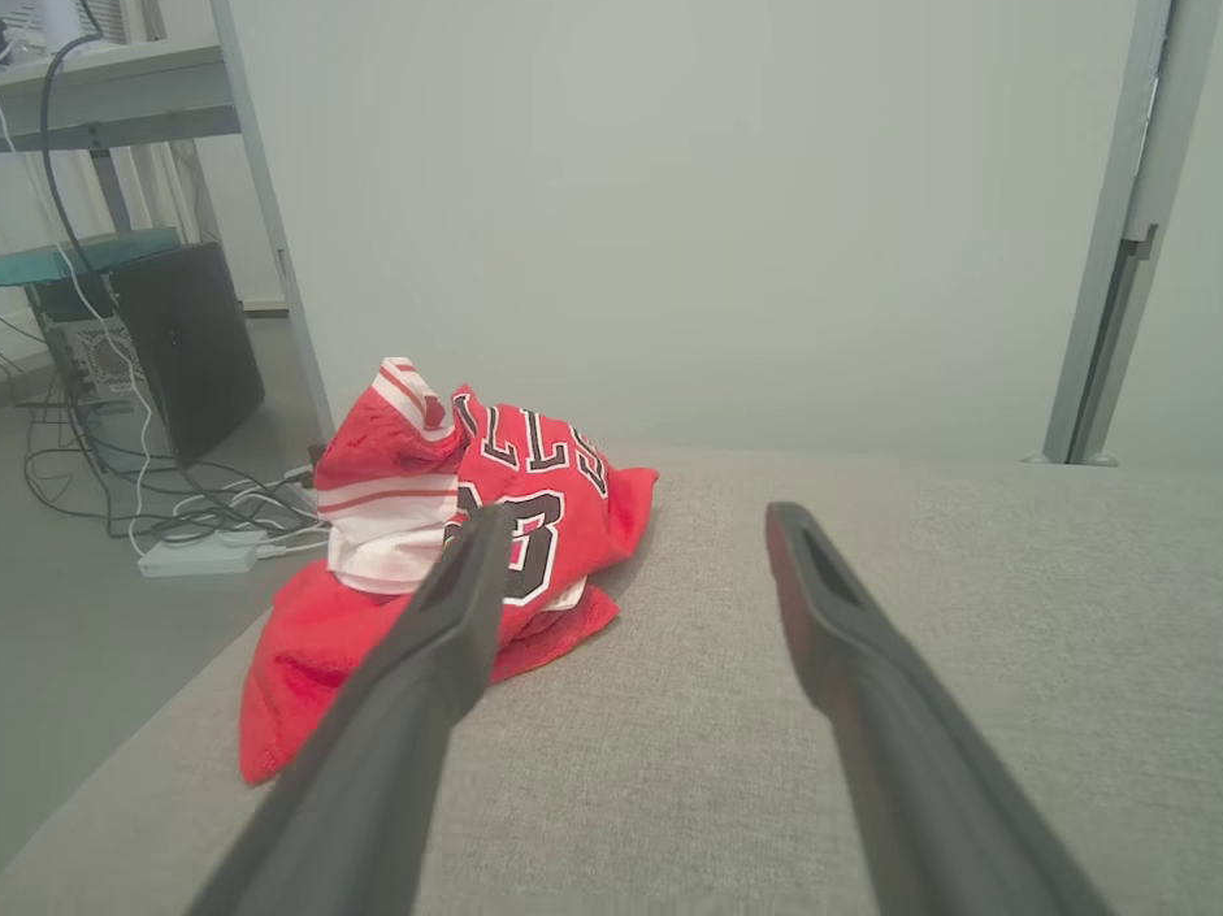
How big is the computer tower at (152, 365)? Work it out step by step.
Real span ≈ 42.8 cm
Edge pixels: (124, 262), (179, 463)
Span in the image = √((179 - 124)² + (463 - 262)²) = 208 px
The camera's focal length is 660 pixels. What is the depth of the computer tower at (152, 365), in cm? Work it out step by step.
Depth = focal length · real span / span in the image = 660 · 42.8 / 208 = 135.8 cm
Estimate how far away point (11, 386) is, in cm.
197.2
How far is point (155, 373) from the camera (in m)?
1.355
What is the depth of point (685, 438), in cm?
85.9
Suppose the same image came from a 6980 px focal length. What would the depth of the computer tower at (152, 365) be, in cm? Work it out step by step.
Depth = focal length · real span / span in the image = 6980 · 42.8 / 208 = 1436.3 cm
